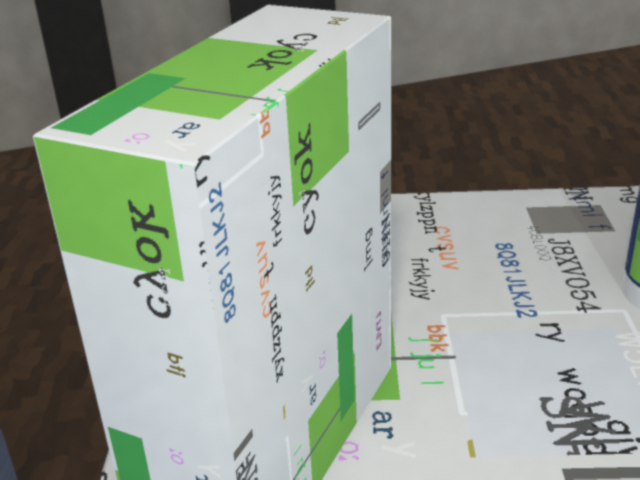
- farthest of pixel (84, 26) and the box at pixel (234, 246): Pixel (84, 26).
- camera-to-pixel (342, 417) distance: 0.420 m.
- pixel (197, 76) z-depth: 0.316 m.
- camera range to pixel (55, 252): 1.973 m.
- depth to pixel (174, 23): 2.473 m.
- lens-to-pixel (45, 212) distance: 2.147 m.
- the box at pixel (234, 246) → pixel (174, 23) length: 2.321 m.
